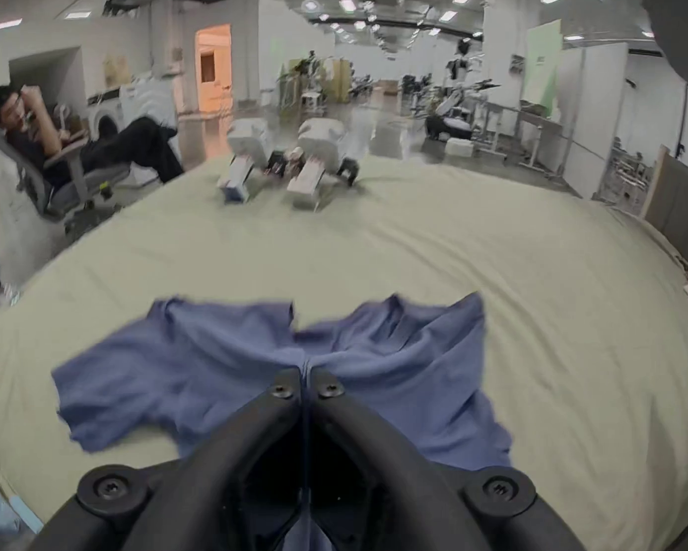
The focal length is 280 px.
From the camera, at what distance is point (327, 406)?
0.268 ft

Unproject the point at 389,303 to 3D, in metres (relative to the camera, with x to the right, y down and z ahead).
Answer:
(0.060, 0.037, 0.366)

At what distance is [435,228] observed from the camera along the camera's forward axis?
0.599m

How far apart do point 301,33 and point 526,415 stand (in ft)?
26.137

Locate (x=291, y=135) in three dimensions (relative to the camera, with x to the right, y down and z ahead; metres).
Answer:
(-0.708, -1.981, 3.604)

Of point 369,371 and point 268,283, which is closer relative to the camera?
point 369,371

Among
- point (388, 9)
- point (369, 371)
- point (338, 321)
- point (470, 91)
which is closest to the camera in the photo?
point (369, 371)

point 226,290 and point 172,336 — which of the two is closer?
point 172,336

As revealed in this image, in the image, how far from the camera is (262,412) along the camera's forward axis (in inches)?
2.96

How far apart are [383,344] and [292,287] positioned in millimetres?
163

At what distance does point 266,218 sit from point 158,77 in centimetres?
213.6

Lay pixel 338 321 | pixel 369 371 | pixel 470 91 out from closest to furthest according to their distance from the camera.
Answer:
pixel 369 371
pixel 338 321
pixel 470 91

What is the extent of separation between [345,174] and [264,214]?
0.232 metres

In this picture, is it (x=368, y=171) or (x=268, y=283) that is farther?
(x=368, y=171)

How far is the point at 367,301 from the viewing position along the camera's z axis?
0.400 meters

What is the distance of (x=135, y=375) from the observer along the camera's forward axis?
23.0 cm

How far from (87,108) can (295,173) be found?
233.3cm

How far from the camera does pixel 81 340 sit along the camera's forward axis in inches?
10.26

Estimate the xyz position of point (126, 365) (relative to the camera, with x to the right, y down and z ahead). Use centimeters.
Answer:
(-23.0, 10.6, 23.5)

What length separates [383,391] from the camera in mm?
265

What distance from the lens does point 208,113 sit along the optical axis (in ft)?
17.285

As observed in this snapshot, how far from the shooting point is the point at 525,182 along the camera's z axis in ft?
8.736

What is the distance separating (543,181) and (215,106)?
682.0 cm
